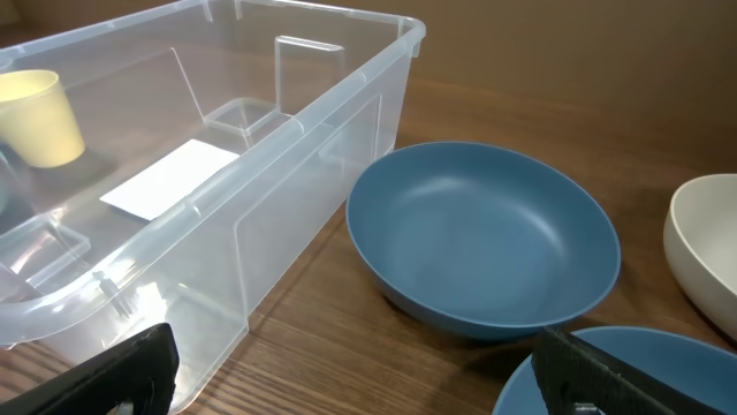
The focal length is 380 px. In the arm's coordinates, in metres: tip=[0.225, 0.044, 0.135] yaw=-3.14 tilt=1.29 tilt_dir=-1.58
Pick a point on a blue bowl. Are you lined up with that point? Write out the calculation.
Blue bowl: pixel (679, 367)
Going straight down, the gripper lands: below the image
Error right in the image ≈ 0.179 m
Error up in the image ≈ 0.051 m
Image right, in the arm's axes = (cos(yaw), sin(yaw)) = (cos(-3.14), sin(-3.14)) = (-1.000, -0.002)
Image up, in the arm's axes = (-sin(yaw), cos(yaw)) = (0.002, -1.000)
Move = error right × image right + error up × image up = 0.179 × (-1.000, -0.002) + 0.051 × (0.002, -1.000) = (-0.179, -0.051) m
Goal = tip + move = (0.225, 0.044) + (-0.179, -0.051) = (0.046, -0.007) m
Distance to move = √((-0.179)² + (-0.051)²) = 0.186 m
Lined up (within 0.02 m)? 0.186 ≥ 0.02, so no
